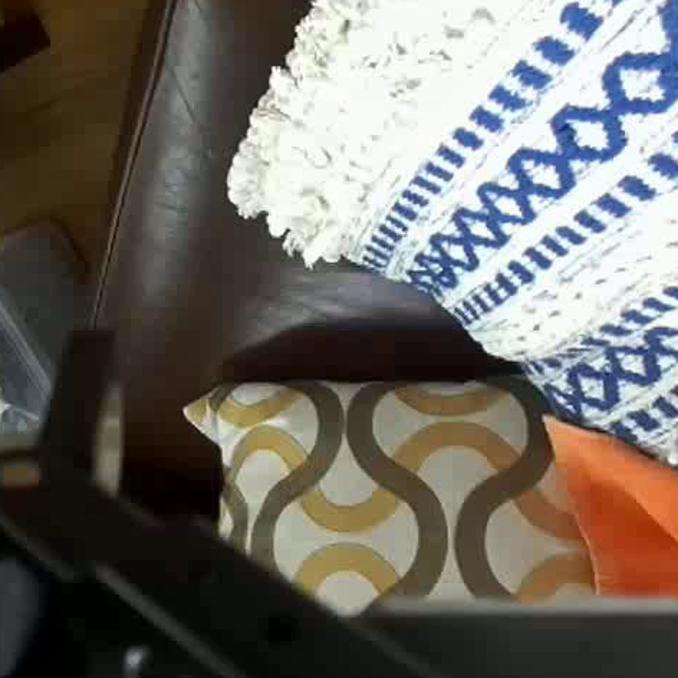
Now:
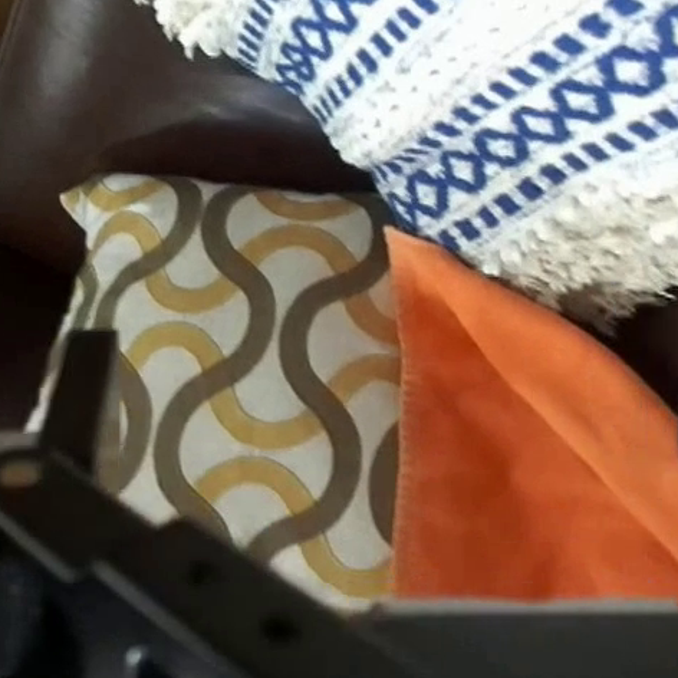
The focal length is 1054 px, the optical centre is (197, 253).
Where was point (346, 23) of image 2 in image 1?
[496, 240]
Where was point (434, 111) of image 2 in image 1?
[601, 315]
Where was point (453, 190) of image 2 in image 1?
[623, 383]
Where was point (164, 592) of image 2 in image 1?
on the gripper
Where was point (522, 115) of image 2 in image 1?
out of view
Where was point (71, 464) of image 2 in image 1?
on the gripper
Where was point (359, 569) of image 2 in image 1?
out of view
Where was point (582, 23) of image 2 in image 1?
out of view
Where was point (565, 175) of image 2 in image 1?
out of view
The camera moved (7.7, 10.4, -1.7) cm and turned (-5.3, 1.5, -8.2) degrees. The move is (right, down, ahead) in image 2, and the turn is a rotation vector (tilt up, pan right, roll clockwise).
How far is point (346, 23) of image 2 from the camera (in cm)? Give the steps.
In image 1: (496, 240)
Lens distortion: small
Without the rotation = (496, 240) rotated by (5.3, -1.5, 8.2) degrees = (473, 184)
Parallax in y = 184 − 23 = 161 px
Pixels from centre = 184 − 253 = -69 px
Depth = (focal length × move down − pixels from centre × move ahead) ÷ parallax = (1054 × 10.4 − (-69) × (-1.7)) ÷ 161 = (10961.6 − 117.3) ÷ 161 = 10844.3 ÷ 161 = 67.4 cm
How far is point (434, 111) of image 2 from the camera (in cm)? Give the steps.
In image 1: (601, 315)
Lens distortion: small
Without the rotation = (601, 315) rotated by (5.3, -1.5, 8.2) degrees = (563, 272)
Parallax in y = 272 − 111 = 161 px
Pixels from centre = 272 − 253 = 19 px
Depth = (focal length × move down − pixels from centre × move ahead) ÷ parallax = (1054 × 10.4 − 19 × (-1.7)) ÷ 161 = (10961.6 − (-32.3)) ÷ 161 = 10993.9 ÷ 161 = 68.3 cm
